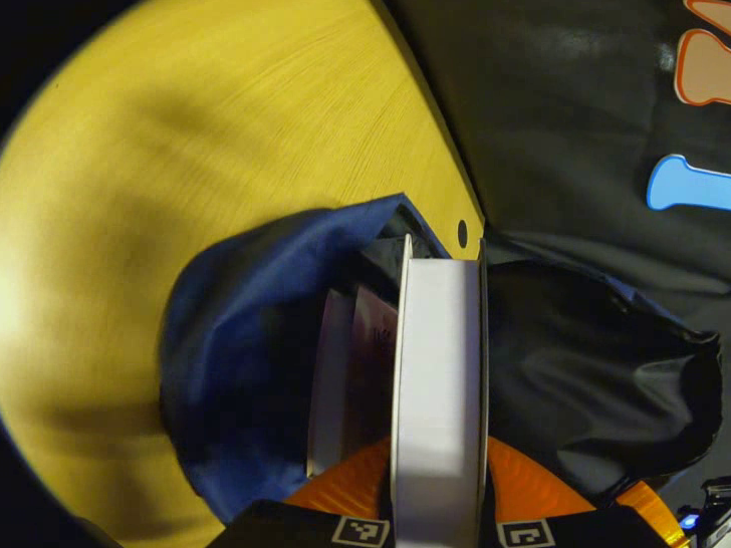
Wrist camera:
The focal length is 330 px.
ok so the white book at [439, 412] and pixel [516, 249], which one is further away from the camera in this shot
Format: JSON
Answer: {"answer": "pixel [516, 249]"}
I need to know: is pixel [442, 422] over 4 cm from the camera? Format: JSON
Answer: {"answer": true}
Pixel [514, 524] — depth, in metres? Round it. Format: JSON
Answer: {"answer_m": 0.05}
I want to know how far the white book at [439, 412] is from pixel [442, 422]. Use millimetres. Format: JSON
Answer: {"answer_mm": 4}
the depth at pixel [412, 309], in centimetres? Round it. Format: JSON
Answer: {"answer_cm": 11}
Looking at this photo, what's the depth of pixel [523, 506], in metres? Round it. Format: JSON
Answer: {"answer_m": 0.06}
